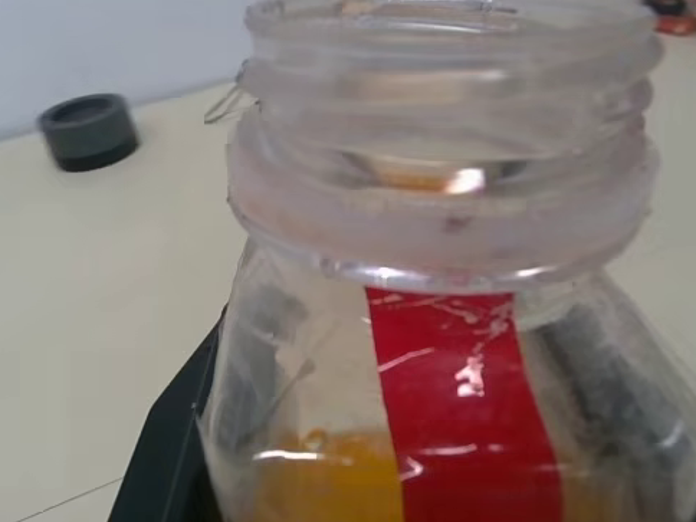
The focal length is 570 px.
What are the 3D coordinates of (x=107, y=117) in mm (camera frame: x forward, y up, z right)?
(371, 96, -160)

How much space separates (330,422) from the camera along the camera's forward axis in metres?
0.07

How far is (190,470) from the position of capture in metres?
0.06

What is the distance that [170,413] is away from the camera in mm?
72

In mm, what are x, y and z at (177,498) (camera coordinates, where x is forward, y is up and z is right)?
(60, -25, -18)

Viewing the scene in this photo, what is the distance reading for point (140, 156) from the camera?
39.0 cm

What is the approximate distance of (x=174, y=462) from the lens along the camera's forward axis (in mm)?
64

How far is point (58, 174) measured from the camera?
1.263 feet

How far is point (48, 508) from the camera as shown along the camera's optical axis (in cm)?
18.3

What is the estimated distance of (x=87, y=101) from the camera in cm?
39.7

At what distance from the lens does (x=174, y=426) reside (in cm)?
6.9
